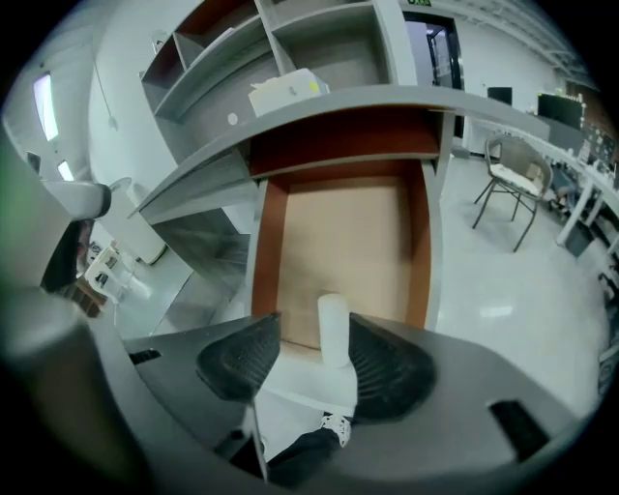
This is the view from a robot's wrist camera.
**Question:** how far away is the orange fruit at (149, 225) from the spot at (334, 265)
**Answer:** The camera can't see the orange fruit from here.

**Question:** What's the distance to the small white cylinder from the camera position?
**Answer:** 14.0 cm.

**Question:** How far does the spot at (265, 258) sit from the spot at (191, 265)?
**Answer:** 69.2 cm.

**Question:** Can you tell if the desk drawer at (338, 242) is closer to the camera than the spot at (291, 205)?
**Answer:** Yes.

